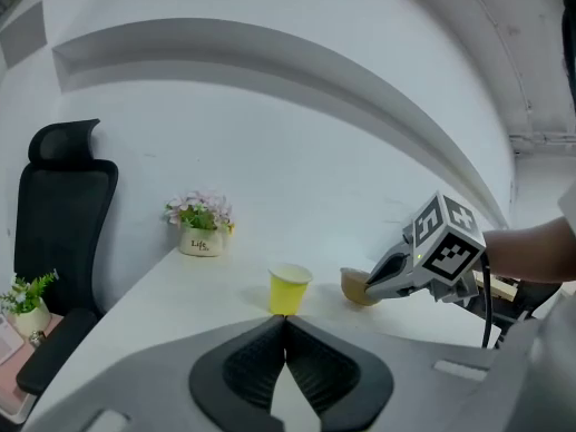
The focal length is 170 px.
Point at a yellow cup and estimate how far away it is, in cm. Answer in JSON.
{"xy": [289, 288], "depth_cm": 24.9}
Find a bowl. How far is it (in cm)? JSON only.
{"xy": [355, 286], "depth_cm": 29.5}
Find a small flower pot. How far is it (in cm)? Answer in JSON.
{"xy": [201, 225], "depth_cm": 43.3}
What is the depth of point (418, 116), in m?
0.591
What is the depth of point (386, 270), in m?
0.272
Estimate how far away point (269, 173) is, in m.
0.570
